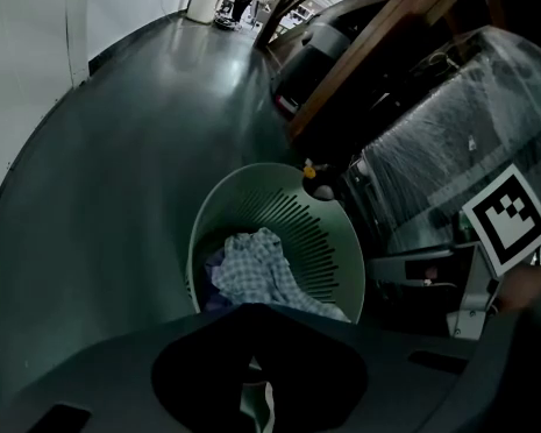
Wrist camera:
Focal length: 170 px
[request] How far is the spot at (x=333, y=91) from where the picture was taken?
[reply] 28.9 in
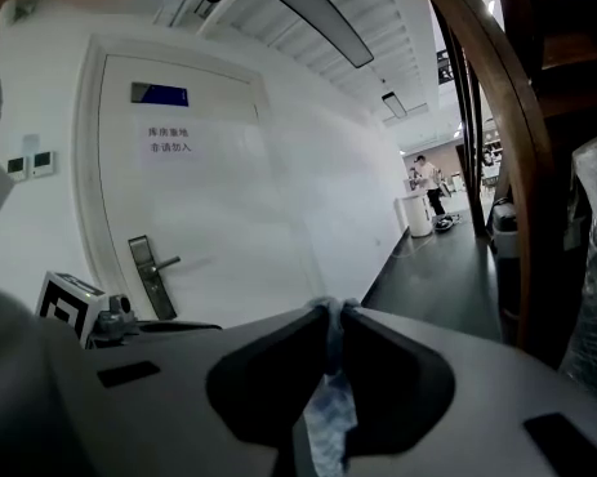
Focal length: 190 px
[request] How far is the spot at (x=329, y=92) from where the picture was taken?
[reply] 76.0 in
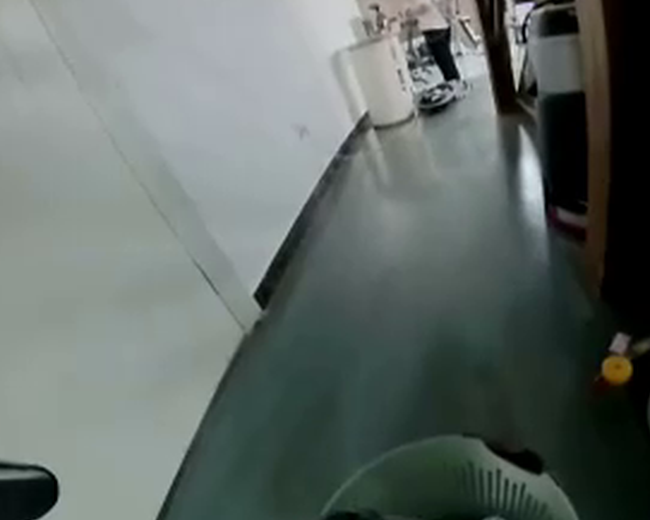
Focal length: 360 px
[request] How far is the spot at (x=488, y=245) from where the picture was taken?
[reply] 48.1 in
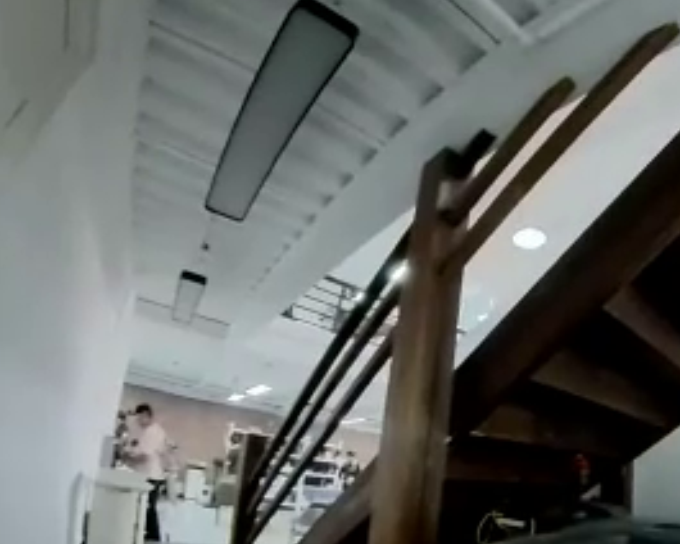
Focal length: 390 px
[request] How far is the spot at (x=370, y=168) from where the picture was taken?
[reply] 78.2 in
